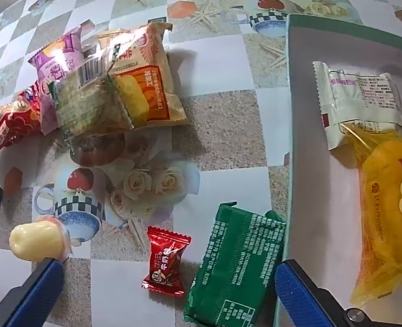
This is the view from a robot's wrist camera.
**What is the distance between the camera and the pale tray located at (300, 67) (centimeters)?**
17.8 cm.

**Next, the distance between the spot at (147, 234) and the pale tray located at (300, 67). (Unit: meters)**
0.169 m.

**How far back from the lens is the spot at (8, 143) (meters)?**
0.199 m.

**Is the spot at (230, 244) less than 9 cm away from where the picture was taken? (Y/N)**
N.

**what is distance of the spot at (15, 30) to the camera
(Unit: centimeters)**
28.9 cm.

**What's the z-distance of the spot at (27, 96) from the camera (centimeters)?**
21.1 cm.

